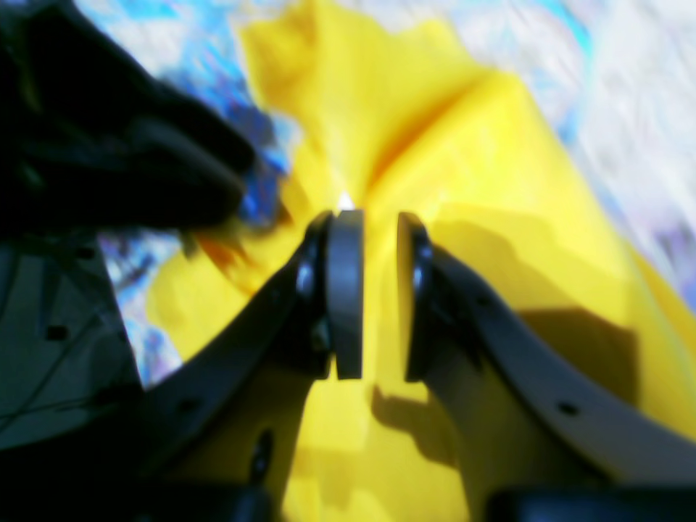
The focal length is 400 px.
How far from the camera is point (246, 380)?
6.4 cm

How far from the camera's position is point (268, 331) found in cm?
7.5

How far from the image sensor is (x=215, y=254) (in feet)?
0.834

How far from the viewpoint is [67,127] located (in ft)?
0.517

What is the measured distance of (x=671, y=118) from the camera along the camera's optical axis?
150 millimetres

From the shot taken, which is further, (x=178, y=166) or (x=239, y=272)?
(x=239, y=272)

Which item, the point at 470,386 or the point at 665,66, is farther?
the point at 665,66

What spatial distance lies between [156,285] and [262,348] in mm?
241

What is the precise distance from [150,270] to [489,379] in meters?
0.274

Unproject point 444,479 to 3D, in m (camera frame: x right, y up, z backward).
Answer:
(0.045, -0.102, -0.182)

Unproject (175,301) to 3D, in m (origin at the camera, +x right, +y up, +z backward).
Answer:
(-0.114, -0.027, -0.272)

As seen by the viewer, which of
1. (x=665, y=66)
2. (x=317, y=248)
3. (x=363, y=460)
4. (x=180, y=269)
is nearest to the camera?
(x=317, y=248)

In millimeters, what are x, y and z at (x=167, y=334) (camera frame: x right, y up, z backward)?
(-119, -49, -272)

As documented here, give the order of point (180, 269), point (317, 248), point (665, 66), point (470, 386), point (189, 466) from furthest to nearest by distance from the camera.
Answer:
point (180, 269)
point (665, 66)
point (317, 248)
point (470, 386)
point (189, 466)

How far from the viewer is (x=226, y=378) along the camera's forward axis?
0.211ft

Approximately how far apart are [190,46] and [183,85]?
2.7cm

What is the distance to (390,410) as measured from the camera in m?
0.195

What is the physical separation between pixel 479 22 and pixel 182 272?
0.228 meters

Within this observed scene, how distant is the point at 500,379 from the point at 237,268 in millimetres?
206

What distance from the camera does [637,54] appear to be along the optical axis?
157mm

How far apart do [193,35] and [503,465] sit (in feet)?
1.033

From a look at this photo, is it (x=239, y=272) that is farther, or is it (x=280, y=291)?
(x=239, y=272)

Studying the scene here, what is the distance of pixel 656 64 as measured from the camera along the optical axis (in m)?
0.153
